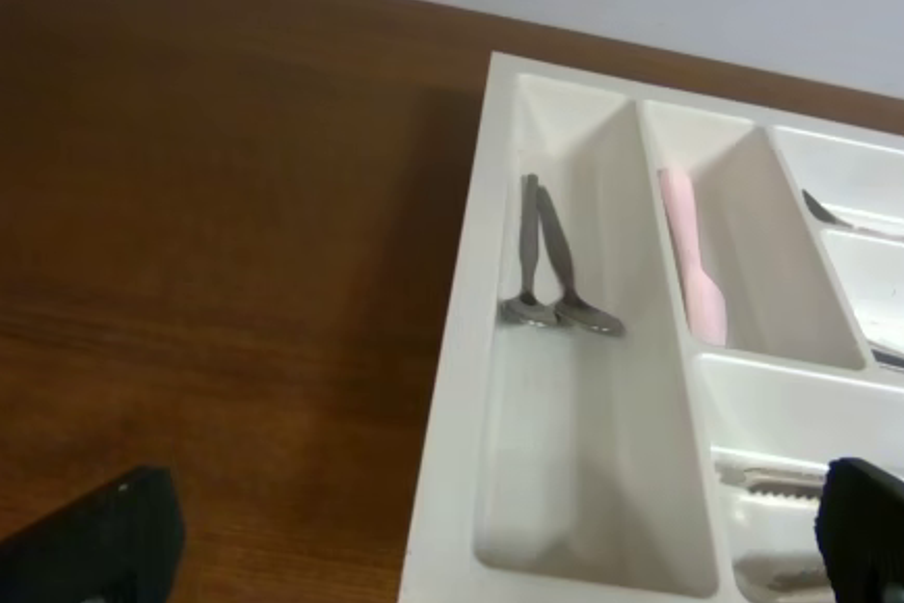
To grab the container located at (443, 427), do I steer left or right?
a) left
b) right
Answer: a)
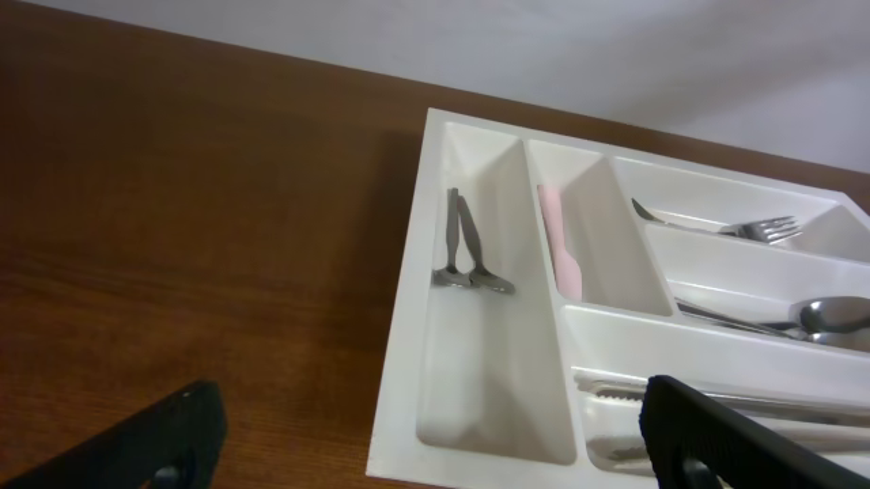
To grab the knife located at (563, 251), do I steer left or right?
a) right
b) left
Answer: a)
